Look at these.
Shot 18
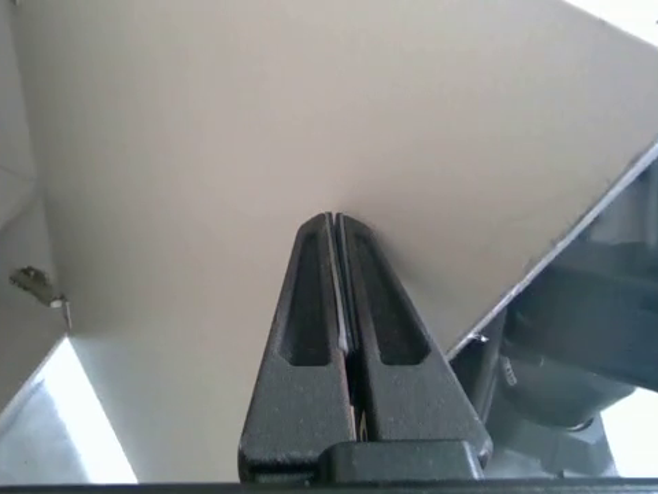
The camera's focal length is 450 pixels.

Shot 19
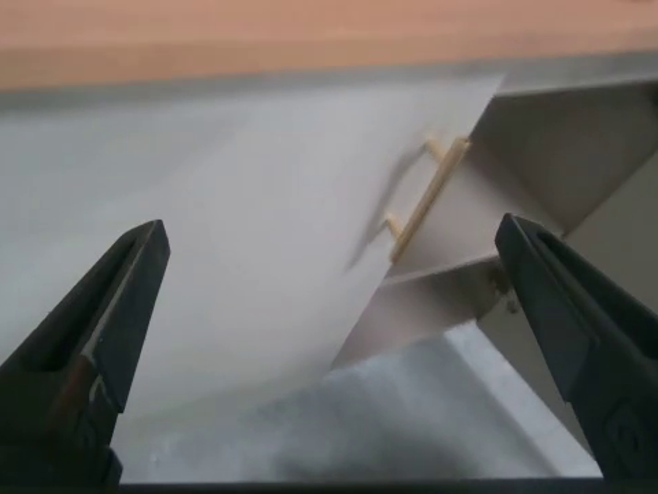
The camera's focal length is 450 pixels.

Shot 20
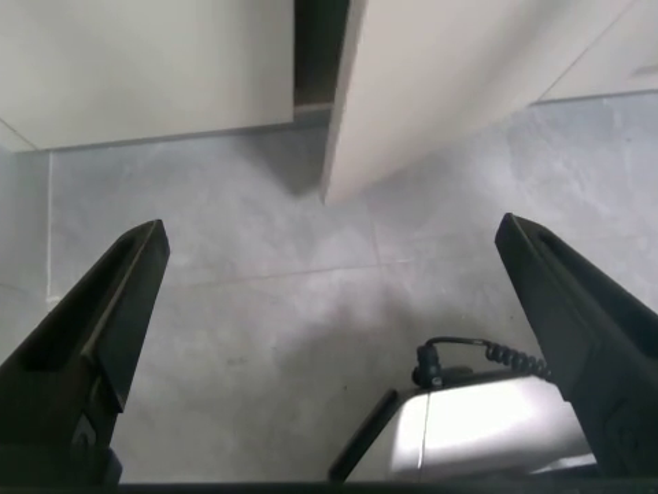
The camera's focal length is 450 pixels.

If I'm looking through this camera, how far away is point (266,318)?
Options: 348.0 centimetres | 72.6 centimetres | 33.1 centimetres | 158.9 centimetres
72.6 centimetres
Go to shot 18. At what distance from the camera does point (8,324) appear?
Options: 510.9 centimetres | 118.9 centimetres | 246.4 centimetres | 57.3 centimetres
57.3 centimetres
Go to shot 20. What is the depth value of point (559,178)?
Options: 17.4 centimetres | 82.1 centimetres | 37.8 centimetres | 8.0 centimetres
82.1 centimetres
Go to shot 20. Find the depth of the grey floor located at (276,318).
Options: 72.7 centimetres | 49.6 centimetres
72.7 centimetres
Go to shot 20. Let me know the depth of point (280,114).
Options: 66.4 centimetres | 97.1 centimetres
66.4 centimetres
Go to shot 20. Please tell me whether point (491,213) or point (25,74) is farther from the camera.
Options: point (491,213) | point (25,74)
point (491,213)
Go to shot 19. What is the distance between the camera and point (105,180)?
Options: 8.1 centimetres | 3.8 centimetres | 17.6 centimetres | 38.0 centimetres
17.6 centimetres
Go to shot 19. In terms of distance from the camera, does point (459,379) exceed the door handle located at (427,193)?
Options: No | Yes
Yes
